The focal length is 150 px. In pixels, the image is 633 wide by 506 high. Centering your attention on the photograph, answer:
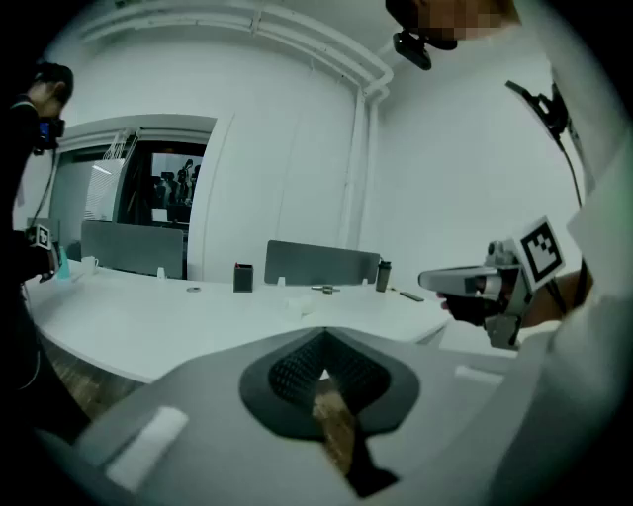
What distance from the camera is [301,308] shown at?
496 millimetres

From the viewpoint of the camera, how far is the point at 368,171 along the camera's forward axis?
3.937 ft

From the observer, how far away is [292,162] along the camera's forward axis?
95.1 cm

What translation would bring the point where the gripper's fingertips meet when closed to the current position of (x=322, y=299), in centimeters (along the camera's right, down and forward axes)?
(1.2, 17.5, 59.1)

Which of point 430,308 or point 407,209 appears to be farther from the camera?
point 407,209

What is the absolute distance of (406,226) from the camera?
1.05 m

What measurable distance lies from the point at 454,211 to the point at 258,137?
139.3cm

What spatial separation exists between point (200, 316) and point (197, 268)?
0.53 metres

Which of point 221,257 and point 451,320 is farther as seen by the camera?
point 221,257

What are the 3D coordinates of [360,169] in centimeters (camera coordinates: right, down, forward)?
(37.1, -74.2, 120.1)

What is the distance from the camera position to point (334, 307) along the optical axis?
630 mm

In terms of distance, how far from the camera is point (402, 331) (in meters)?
0.47

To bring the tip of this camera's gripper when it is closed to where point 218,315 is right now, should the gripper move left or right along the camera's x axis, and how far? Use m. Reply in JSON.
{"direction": "left", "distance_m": 0.341}

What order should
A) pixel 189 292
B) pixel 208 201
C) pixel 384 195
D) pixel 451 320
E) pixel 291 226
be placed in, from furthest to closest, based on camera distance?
pixel 384 195
pixel 291 226
pixel 208 201
pixel 451 320
pixel 189 292

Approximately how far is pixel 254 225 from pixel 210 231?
11.00 inches

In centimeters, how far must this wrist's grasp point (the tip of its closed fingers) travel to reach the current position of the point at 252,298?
58.1

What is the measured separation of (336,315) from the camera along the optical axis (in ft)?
1.84

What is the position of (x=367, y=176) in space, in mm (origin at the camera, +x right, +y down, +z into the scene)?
(431, -679, 1205)

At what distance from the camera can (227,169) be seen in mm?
772

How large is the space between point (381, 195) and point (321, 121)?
0.82 metres

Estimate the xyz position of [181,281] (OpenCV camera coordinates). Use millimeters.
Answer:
(-680, 141, 579)

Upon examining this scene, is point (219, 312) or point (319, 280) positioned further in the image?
point (319, 280)

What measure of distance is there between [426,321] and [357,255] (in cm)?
55.7

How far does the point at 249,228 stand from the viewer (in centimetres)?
89.7

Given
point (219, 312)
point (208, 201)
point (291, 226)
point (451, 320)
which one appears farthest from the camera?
point (291, 226)

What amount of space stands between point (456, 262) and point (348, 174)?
3.361 ft

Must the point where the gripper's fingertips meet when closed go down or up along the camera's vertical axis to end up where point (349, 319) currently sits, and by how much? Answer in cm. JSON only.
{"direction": "down", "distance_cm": 20.4}
